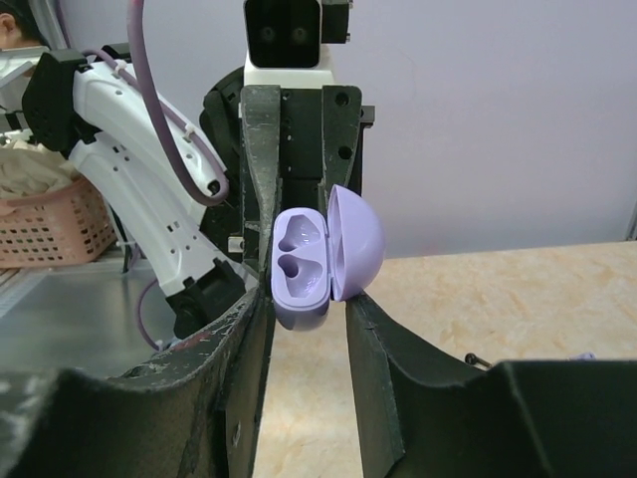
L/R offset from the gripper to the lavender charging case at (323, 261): 6 millimetres right
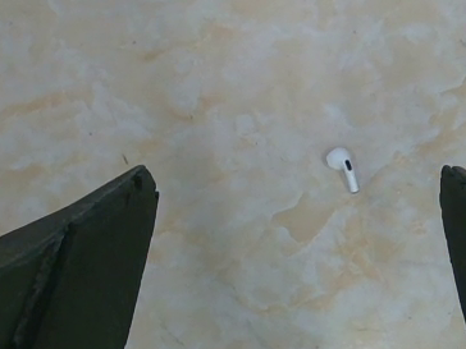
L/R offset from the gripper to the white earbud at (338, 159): 28 millimetres right
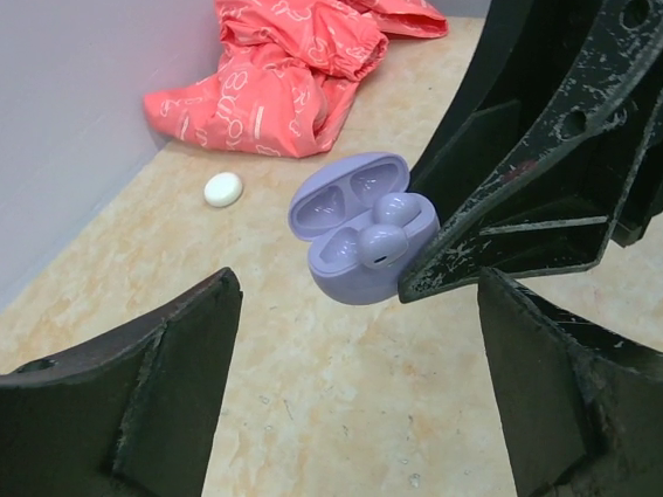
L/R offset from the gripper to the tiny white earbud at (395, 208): 12 millimetres right
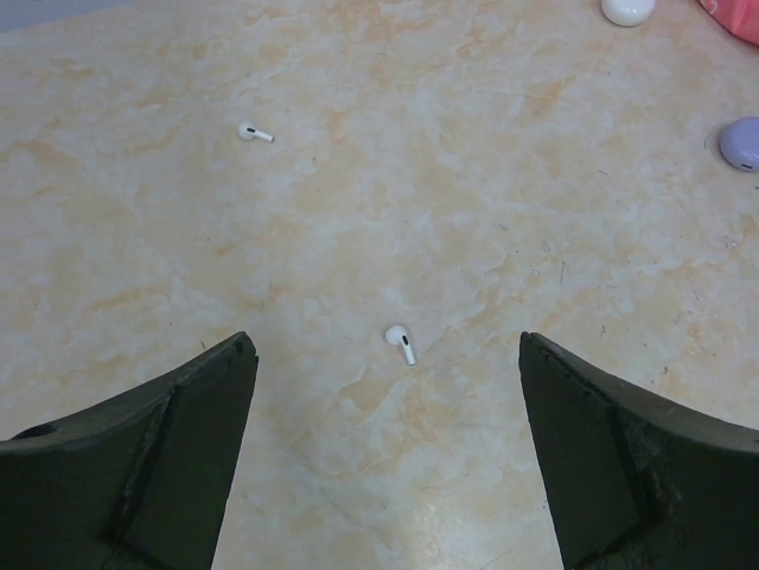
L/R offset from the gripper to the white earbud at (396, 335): 7 millimetres right
